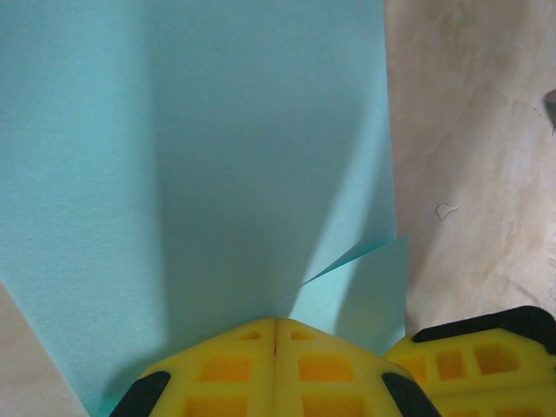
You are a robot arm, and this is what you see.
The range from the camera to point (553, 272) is 9.8 in.
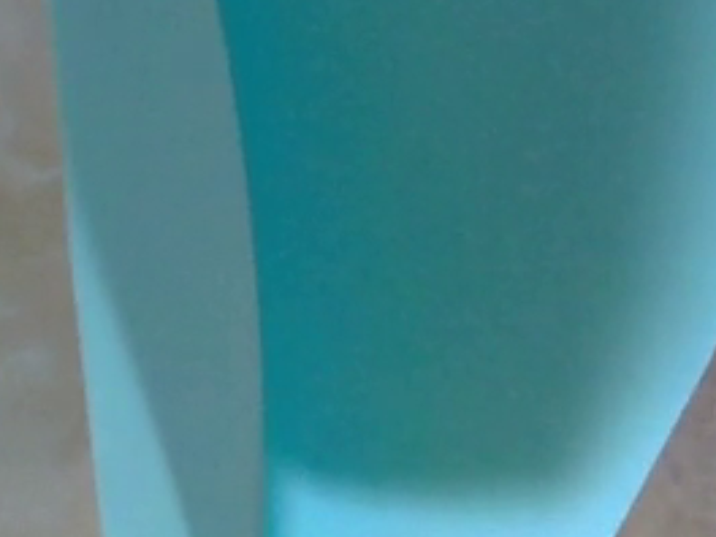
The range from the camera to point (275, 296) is 3.8 in.
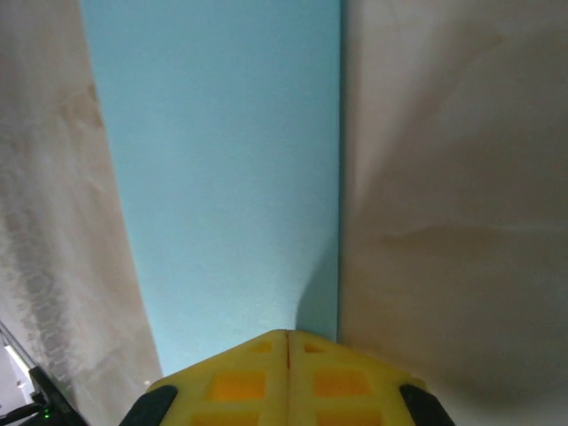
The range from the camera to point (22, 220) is 10.4 in.
